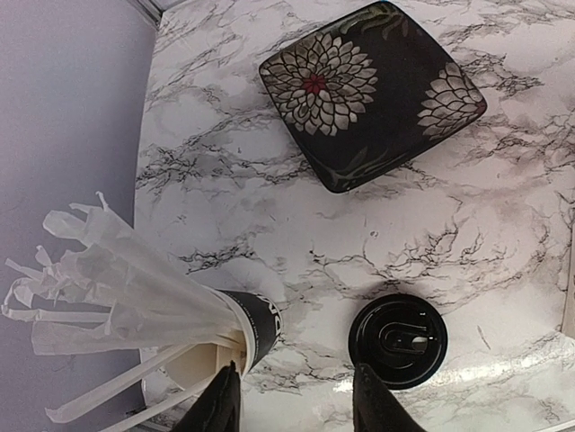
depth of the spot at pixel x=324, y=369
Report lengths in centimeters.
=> Estimated at 28 centimeters.
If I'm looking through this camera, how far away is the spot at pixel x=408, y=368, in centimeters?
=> Close to 24 centimeters.
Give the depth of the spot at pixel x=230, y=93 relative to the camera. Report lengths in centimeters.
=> The spot at pixel x=230, y=93 sits about 37 centimeters away.
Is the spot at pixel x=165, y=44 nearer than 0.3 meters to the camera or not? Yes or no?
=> No
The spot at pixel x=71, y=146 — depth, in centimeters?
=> Estimated at 33 centimeters.
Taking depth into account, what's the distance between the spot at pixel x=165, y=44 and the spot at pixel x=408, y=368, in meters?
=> roughly 0.58 meters
